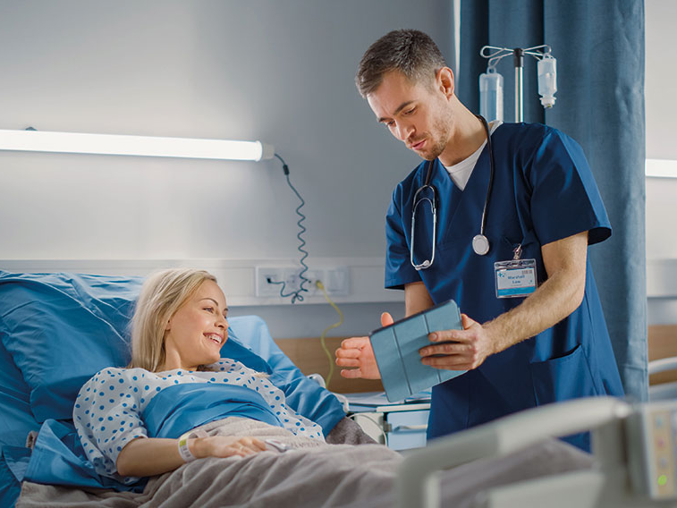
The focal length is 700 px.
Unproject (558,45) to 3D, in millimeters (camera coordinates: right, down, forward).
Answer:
(711, -675, 2238)

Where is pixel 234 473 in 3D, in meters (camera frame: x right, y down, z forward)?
(-0.18, 0.38, 1.23)

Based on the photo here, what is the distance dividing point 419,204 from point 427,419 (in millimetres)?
600

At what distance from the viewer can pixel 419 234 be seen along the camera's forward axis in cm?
174

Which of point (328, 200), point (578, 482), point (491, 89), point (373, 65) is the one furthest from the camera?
point (328, 200)

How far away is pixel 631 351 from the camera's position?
2043 mm

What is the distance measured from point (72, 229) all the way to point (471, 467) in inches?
68.4

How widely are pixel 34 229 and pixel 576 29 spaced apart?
1.80m

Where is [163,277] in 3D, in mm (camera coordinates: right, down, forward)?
(-462, 63, 1876)

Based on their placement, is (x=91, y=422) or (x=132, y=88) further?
(x=132, y=88)

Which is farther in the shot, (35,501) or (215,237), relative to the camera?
(215,237)

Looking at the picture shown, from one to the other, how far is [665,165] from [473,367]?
190cm

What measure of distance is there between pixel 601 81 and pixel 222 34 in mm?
1242

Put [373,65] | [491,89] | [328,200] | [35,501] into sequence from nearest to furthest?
[35,501] < [373,65] < [491,89] < [328,200]

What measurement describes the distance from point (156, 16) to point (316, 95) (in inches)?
22.9

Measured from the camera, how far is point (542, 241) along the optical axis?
151 centimetres

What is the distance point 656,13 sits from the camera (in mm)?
2872

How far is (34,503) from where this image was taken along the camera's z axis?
1.31 meters

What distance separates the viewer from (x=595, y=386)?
4.94 ft

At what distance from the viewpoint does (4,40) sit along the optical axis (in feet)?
7.14

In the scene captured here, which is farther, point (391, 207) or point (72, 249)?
point (72, 249)

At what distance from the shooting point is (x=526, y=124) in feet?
5.37

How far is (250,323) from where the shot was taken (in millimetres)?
2192
